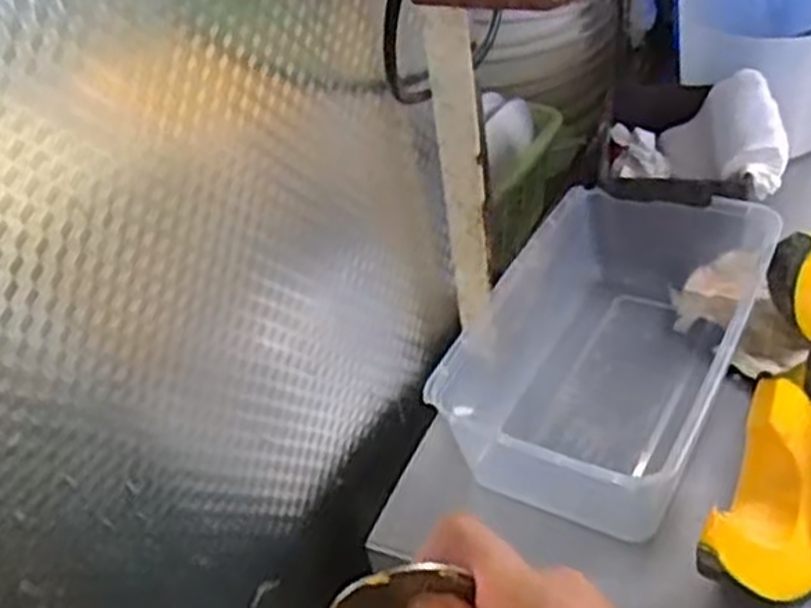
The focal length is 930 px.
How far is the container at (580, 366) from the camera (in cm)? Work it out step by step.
Opposite edges: (722, 200), (587, 529)
Actual span ≈ 24.2 cm
Apparent span = √((722 - 587)² + (529 - 200)²) = 356 px
Distance = focal length · actual span / apparent span = 930 · 24.2 / 356 = 63.2 cm
